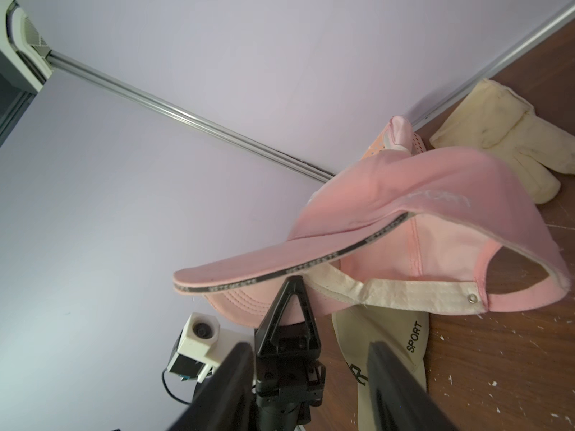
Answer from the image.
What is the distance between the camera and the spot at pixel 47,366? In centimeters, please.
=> 61.1 cm
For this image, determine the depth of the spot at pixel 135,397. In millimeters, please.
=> 640 mm
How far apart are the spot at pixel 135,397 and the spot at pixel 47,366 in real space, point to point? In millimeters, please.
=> 213 mm
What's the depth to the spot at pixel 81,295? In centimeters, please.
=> 64.3 cm
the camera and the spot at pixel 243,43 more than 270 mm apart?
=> yes
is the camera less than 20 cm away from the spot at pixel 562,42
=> no
